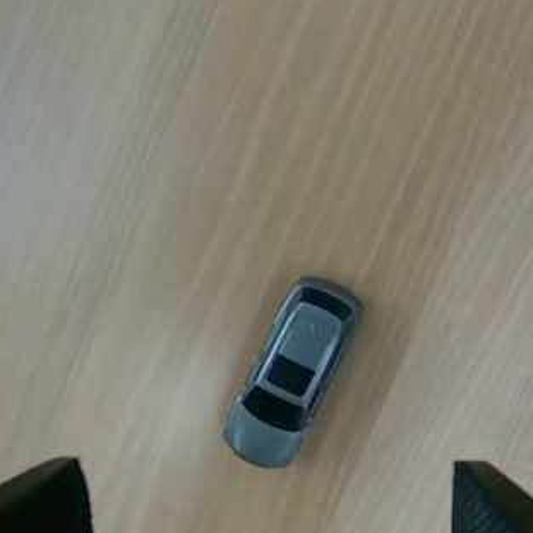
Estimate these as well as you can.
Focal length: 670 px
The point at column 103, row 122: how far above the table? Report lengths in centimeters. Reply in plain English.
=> Its height is 0.0 cm.
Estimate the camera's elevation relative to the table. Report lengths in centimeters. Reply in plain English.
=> The camera is at 23.4 cm.
